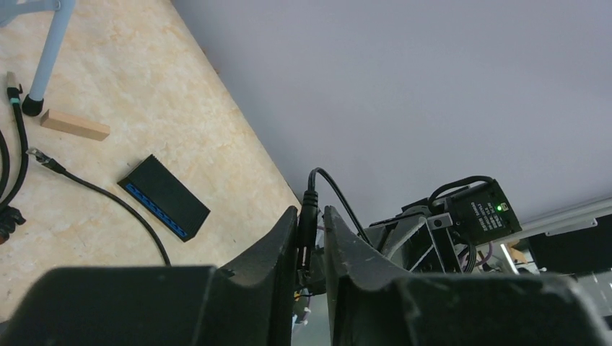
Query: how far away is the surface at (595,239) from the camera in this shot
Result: 0.839 m
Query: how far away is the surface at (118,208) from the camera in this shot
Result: 0.452 m
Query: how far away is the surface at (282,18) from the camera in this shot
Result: 0.771 m
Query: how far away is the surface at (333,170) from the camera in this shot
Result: 0.888 m
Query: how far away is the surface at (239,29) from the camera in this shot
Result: 0.813 m
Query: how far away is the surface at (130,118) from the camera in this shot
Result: 0.533 m
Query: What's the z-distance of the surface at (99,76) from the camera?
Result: 0.515 m
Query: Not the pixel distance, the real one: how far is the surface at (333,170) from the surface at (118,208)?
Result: 0.558 m
